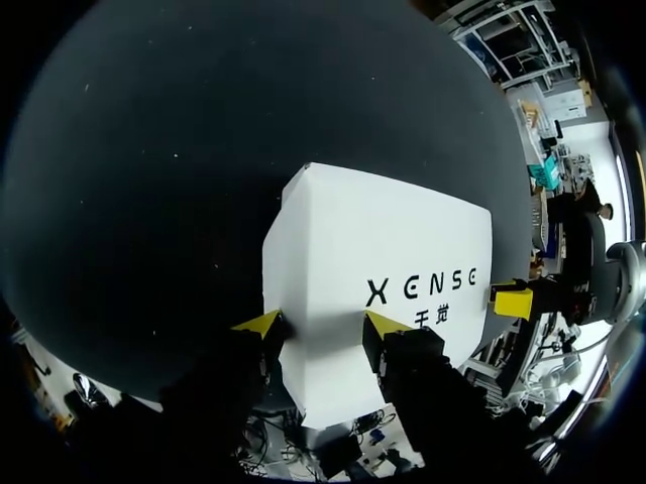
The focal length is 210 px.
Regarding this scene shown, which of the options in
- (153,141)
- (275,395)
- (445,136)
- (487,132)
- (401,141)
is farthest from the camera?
(487,132)

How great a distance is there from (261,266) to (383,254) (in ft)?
0.23

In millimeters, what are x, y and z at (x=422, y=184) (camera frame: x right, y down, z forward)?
(90, -49, 179)

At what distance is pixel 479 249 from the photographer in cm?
15.5

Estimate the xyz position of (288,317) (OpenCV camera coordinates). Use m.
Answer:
(-0.019, 0.041, 0.103)

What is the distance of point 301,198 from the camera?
0.319 ft

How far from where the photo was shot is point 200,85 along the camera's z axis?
104 millimetres

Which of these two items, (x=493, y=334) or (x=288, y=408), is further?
(x=493, y=334)

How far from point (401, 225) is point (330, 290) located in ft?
0.18

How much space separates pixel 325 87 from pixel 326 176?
0.10 meters

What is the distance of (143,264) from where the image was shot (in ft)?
0.31

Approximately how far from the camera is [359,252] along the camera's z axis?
104 mm

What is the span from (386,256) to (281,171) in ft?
0.27

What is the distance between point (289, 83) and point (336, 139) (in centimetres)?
6.0

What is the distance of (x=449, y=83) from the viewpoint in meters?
0.22

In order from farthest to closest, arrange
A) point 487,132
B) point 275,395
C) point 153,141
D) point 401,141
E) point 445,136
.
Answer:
point 487,132 → point 445,136 → point 401,141 → point 275,395 → point 153,141

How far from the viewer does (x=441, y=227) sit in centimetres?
13.1

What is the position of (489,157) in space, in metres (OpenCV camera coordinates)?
(0.265, -0.129, 0.251)

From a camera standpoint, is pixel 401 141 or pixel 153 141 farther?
pixel 401 141

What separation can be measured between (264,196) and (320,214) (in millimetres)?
49

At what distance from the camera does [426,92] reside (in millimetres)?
192

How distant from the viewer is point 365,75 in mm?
157

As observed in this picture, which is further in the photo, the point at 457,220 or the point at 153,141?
the point at 457,220
